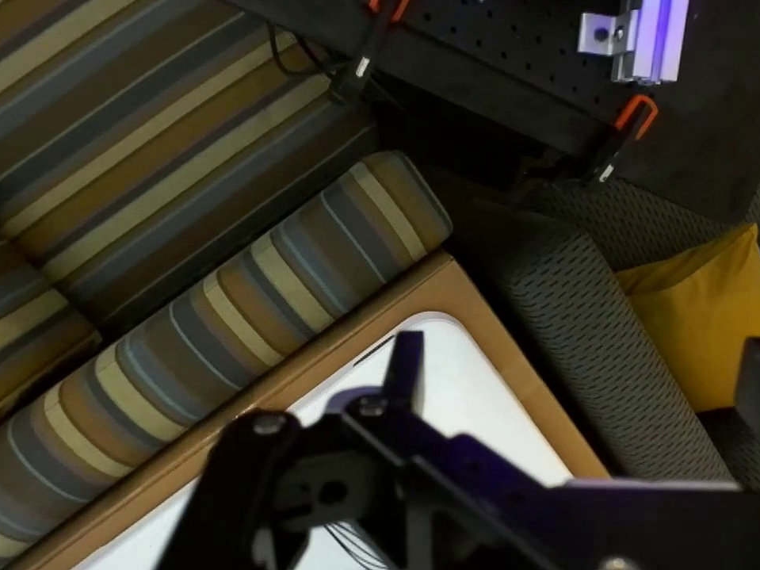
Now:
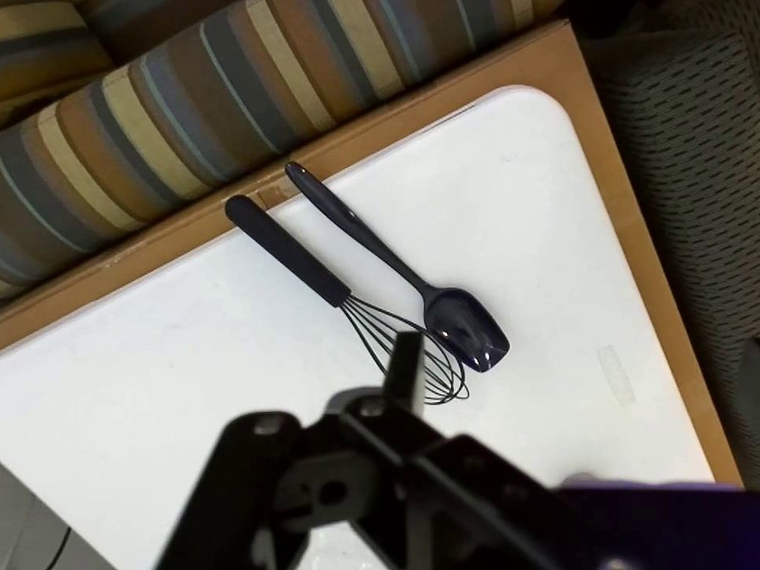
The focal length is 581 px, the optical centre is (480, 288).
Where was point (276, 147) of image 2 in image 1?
[238, 386]
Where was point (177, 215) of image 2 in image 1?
[165, 455]
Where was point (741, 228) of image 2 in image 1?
[622, 371]
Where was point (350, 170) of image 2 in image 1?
[304, 401]
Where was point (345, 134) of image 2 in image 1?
[296, 370]
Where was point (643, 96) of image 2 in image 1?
[523, 291]
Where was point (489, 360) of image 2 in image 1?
hidden
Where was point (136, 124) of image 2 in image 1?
[126, 396]
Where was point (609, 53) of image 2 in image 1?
[496, 246]
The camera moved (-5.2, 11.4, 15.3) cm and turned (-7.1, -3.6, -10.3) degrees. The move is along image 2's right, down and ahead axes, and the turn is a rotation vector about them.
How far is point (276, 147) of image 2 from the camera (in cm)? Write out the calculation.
Same point in image 1: (238, 386)
Lens distortion: small
Without the rotation = (238, 386) rotated by (7.1, 3.6, 10.3) degrees = (275, 272)
Shift in y = 272 - 147 = 125 px
Pixels from centre = 272 - 288 = -16 px
Depth = (focal length · move down - pixels from centre · move ahead) / shift = (581 · 11.4 - (-16) · 15.3) / 125 = (6623.4 - (-244.8)) / 125 = 6868.2 / 125 = 54.9 cm
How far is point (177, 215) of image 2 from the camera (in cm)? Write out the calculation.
Same point in image 1: (165, 455)
Lens distortion: small
Without the rotation = (165, 455) rotated by (7.1, 3.6, 10.3) degrees = (200, 324)
Shift in y = 324 - 215 = 109 px
Pixels from centre = 324 - 288 = 36 px
Depth = (focal length · move down - pixels from centre · move ahead) / shift = (581 · 11.4 - 36 · 15.3) / 109 = (6623.4 - 550.8) / 109 = 6072.6 / 109 = 55.7 cm
